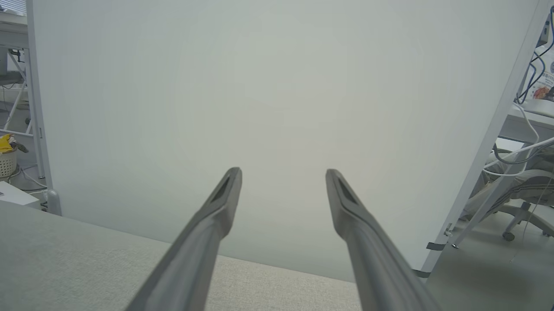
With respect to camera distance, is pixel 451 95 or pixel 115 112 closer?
pixel 451 95

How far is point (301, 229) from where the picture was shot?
57.7 centimetres

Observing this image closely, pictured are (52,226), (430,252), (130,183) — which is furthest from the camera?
(130,183)

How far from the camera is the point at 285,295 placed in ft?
1.149

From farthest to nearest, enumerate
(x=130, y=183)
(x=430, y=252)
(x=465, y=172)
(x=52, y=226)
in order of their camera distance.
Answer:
(x=130, y=183) → (x=430, y=252) → (x=465, y=172) → (x=52, y=226)

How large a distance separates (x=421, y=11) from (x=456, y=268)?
1.460 meters

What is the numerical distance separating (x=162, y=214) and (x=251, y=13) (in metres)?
0.591

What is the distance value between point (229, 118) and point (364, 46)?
1.123ft

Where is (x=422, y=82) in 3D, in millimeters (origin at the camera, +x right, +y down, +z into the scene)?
(313, -156, 446)

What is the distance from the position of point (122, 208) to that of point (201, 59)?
1.710ft

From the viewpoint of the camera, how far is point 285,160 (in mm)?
533

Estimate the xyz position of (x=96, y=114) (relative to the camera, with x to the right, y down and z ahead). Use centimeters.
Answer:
(-50.0, -11.4, 58.2)

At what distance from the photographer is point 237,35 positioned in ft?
1.564

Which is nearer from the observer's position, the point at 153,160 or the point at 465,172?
the point at 465,172

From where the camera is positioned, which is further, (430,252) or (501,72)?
(430,252)

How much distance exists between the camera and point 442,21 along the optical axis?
0.411 metres

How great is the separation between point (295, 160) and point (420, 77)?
327 mm

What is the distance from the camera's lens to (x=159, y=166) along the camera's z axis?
23.35 inches

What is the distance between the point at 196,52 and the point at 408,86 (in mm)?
485

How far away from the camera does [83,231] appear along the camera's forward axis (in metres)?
0.401

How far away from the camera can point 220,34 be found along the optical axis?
481 mm

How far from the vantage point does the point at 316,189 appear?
0.542 m

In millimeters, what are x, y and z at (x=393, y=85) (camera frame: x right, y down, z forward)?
(255, -151, 456)
